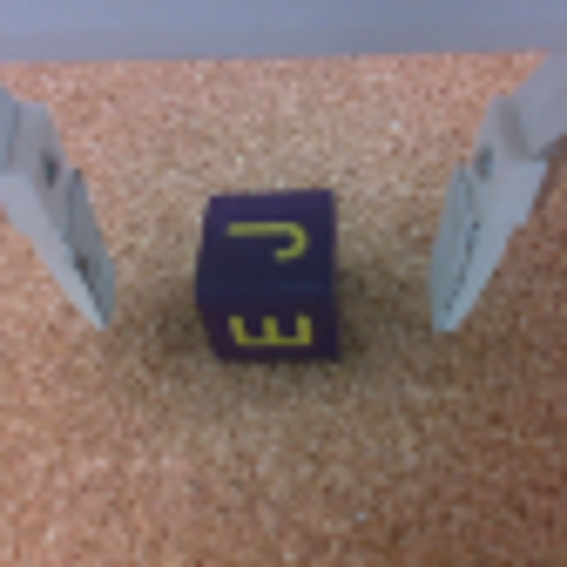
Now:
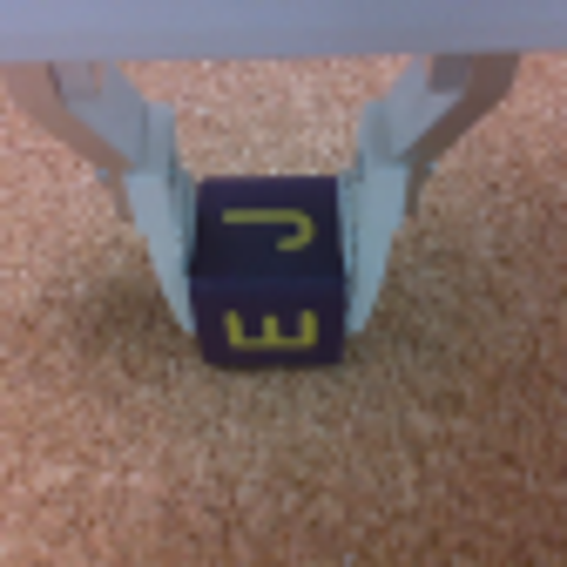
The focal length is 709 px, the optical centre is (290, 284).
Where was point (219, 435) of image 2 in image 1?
[237, 419]
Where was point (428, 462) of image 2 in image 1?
[425, 427]
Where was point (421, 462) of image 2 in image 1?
[420, 428]
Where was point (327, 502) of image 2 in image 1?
[338, 470]
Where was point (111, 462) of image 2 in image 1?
[143, 449]
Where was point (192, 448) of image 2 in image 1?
[213, 432]
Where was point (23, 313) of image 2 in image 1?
[50, 323]
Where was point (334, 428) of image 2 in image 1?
[339, 406]
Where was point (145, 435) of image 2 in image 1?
[170, 423]
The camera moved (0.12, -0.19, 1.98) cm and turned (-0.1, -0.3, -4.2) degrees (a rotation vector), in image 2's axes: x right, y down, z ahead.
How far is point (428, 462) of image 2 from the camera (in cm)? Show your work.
Match in image 1: (425, 427)
Lens distortion: small
Without the rotation = (425, 427) rotated by (0.1, 0.3, 4.2) degrees = (418, 435)
Shift in y = 435 − 462 = -27 px
Pixels from centre = 435 − 284 = 151 px
Depth = (focal length × move down − pixels from centre × move ahead) / shift = (709 × (-0.19) − 151 × 1.98) / (-27) = (-134.71 − 298.98) / (-27) = -433.69 / (-27) = 16.1 cm
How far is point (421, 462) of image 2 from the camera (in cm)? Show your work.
Match in image 1: (420, 428)
Lens distortion: small
Without the rotation = (420, 428) rotated by (0.1, 0.3, 4.2) degrees = (413, 436)
Shift in y = 436 − 462 = -26 px
Pixels from centre = 436 − 284 = 152 px
Depth = (focal length × move down − pixels from centre × move ahead) / shift = (709 × (-0.19) − 152 × 1.98) / (-26) = (-134.71 − 300.96) / (-26) = -435.67 / (-26) = 16.8 cm
